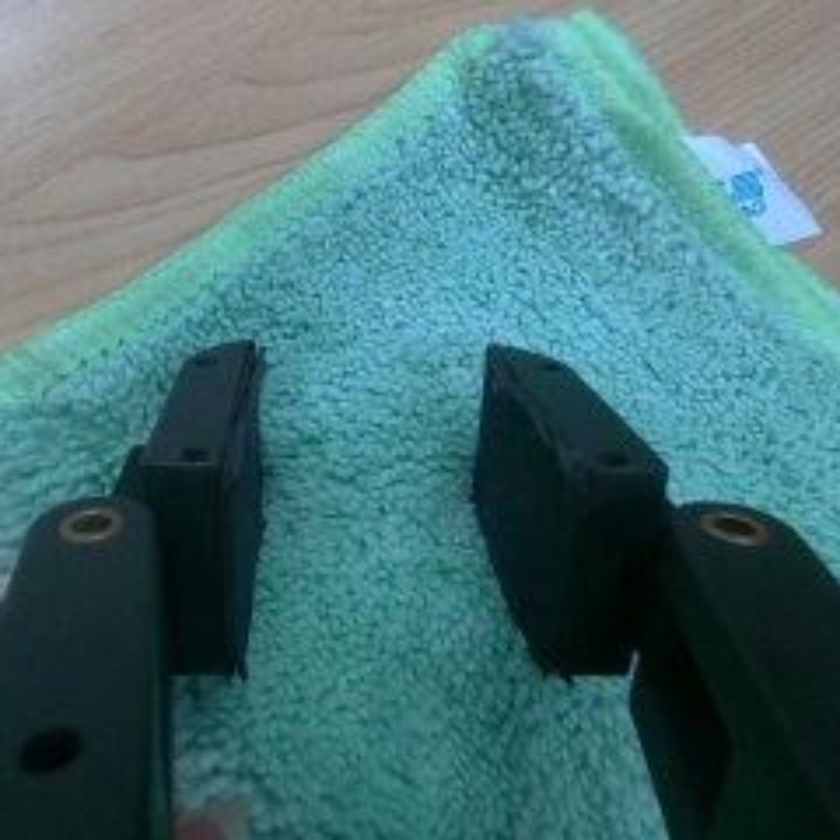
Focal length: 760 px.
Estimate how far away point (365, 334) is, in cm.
10.9
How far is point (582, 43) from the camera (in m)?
0.14
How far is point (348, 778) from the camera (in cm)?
8.6
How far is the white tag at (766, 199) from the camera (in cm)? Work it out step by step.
Actual span ≈ 2.6 cm
Edges: (715, 137), (800, 240)
Apparent span = √((800 - 715)² + (240 - 137)²) = 134 px
Distance = focal length × actual span / apparent span = 760 × 2.6 / 134 = 14.7 cm
